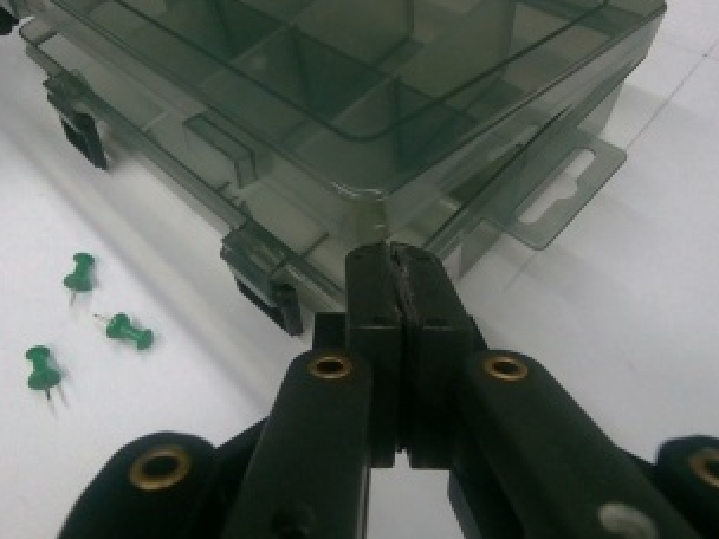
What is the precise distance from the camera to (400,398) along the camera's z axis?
0.08m

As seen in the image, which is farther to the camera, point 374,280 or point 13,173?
point 13,173

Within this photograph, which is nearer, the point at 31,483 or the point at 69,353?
the point at 31,483

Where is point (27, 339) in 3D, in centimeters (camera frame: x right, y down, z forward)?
(-11.4, 2.4, 17.3)

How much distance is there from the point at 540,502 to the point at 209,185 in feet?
0.40

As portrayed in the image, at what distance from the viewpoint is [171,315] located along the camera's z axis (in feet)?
0.56

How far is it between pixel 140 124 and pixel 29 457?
10.9cm

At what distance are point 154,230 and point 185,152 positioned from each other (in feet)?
0.17

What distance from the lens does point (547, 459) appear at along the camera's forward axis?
5.6 centimetres

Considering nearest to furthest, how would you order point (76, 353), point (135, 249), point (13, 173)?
point (76, 353) < point (135, 249) < point (13, 173)

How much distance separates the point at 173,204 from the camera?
19.7 centimetres

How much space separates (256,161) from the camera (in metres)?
0.13

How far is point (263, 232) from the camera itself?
12.5 cm

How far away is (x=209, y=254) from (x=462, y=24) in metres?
0.12

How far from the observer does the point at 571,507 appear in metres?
0.05

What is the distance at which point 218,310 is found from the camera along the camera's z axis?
0.17 metres

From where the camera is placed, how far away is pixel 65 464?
14.8 cm

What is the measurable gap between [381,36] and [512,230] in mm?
124

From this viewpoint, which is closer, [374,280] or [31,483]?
[374,280]

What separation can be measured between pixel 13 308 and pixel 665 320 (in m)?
0.21

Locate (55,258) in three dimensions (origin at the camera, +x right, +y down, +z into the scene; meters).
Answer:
(-0.115, -0.004, 0.190)

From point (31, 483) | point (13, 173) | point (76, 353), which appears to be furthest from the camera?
point (13, 173)

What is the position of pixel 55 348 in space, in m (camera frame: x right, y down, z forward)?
(-0.103, 0.027, 0.170)
